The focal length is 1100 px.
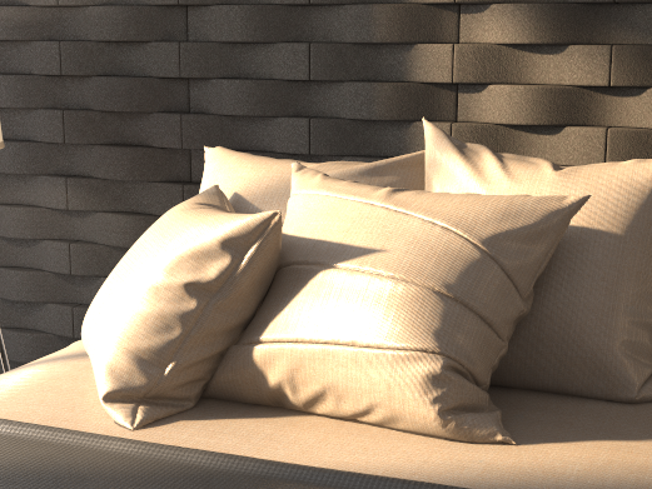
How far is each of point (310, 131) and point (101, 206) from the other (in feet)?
2.42

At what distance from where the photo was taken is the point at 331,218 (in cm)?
207

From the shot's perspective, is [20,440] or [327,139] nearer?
[20,440]

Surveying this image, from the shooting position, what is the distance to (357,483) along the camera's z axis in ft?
5.24

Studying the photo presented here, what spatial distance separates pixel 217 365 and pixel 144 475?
0.43m

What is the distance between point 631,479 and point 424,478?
0.32 metres

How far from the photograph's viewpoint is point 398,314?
188 centimetres

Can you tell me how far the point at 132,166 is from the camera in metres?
3.25

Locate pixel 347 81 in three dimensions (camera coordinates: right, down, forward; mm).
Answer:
(59, -433, 2968)

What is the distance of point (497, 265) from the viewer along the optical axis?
1944 millimetres

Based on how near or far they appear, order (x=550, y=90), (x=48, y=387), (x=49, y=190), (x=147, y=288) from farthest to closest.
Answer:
(x=49, y=190) > (x=550, y=90) > (x=48, y=387) > (x=147, y=288)

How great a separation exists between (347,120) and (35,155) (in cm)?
103

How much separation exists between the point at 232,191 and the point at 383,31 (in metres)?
0.70

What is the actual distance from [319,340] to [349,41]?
1.25 meters

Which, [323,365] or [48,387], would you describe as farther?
[48,387]

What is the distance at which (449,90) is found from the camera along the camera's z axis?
288cm

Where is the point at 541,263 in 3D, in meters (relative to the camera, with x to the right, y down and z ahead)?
(0.39, 0.03, 2.00)

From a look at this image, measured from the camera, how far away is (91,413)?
201 centimetres

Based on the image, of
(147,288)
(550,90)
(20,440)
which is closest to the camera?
(20,440)

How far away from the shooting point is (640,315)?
2.08 metres

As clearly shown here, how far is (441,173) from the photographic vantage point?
2.33 metres

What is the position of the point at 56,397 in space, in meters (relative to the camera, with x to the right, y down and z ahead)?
(-0.51, 0.29, 2.11)

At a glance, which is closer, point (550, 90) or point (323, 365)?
point (323, 365)
